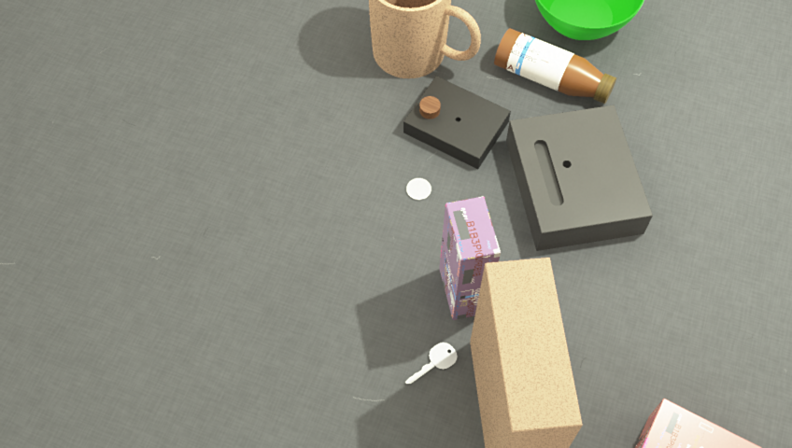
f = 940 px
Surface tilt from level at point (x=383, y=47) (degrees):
88°
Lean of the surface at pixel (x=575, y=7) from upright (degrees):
90°
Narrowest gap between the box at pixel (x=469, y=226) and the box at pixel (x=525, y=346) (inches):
1 inch
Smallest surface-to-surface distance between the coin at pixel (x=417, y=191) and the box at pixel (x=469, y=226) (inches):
3 inches
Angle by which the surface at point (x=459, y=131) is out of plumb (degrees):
90°
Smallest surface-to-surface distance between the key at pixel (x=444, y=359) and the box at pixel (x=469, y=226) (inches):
1 inch
